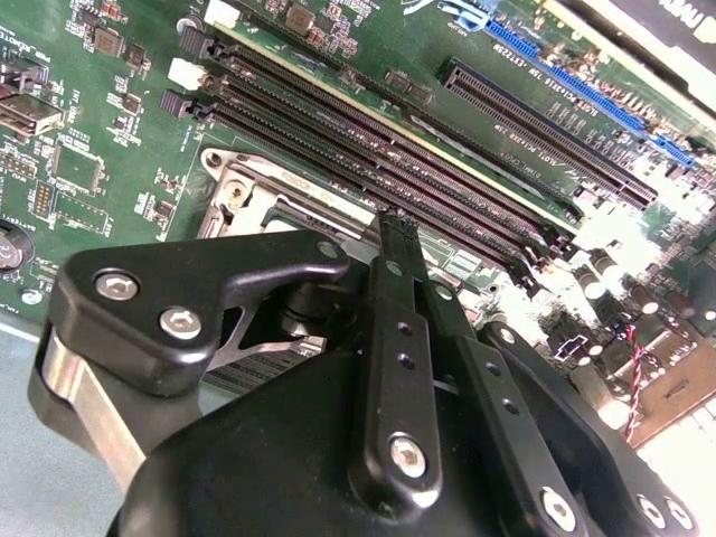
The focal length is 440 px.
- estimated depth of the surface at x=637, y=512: 7.7 centimeters.
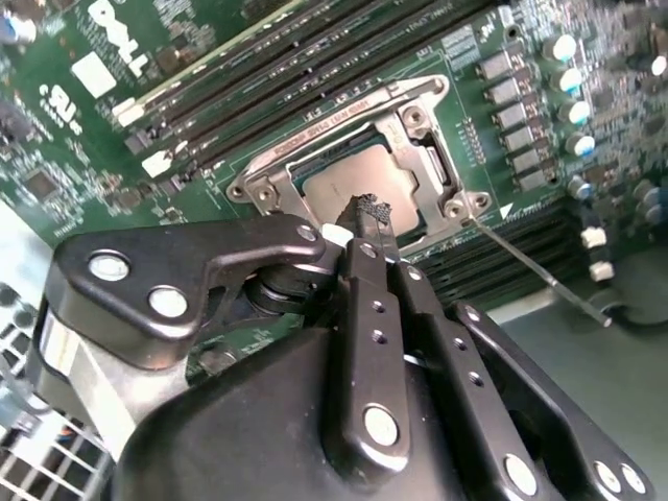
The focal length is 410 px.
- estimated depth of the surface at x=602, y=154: 17.7 centimeters.
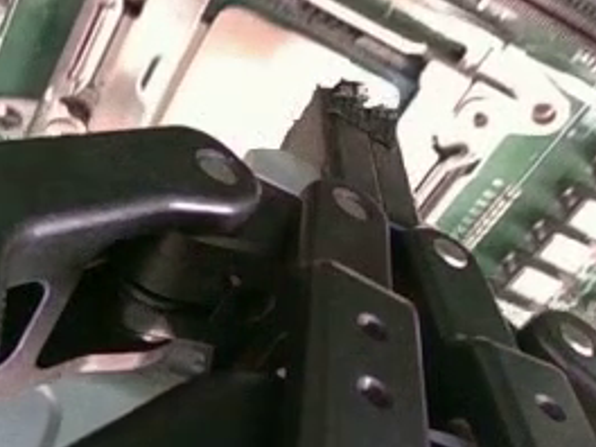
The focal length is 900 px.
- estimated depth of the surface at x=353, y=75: 17.5 centimeters.
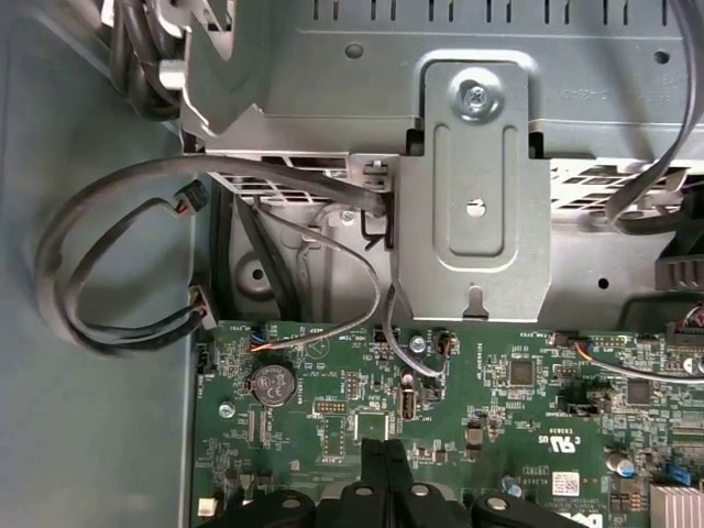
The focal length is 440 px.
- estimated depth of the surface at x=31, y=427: 11.2 centimeters.
